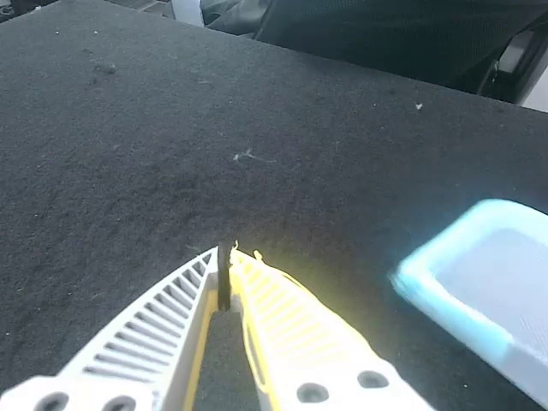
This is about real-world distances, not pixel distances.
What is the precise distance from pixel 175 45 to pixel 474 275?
38.0 cm

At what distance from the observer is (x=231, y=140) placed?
1.091 ft

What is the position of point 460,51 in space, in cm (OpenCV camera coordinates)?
(23.0, -17.5, 45.9)

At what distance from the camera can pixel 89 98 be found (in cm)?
36.5

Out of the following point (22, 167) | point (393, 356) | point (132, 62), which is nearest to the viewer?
point (393, 356)

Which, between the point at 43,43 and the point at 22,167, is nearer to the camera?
the point at 22,167

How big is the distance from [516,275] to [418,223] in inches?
2.64

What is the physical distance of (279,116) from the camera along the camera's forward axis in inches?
14.16

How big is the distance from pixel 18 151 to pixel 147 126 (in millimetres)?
101

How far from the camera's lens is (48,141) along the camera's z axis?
0.319m

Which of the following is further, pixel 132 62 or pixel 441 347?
pixel 132 62

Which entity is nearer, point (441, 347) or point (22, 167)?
point (441, 347)

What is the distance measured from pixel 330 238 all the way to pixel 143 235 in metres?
0.125

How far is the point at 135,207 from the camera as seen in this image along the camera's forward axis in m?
0.274

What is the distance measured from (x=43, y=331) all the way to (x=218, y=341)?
9.4cm

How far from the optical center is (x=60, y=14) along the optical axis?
489 mm

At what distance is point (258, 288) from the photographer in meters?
0.113

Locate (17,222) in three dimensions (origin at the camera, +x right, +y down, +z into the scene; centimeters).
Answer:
(-16.4, 1.4, 26.0)

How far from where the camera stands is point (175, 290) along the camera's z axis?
0.361 ft

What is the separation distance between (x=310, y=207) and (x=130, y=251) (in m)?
0.127

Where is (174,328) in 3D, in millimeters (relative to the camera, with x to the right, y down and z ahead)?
(-22, 31, 94)

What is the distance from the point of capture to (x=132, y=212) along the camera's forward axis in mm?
270

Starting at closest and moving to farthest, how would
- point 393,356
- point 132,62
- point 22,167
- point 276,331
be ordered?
point 276,331
point 393,356
point 22,167
point 132,62
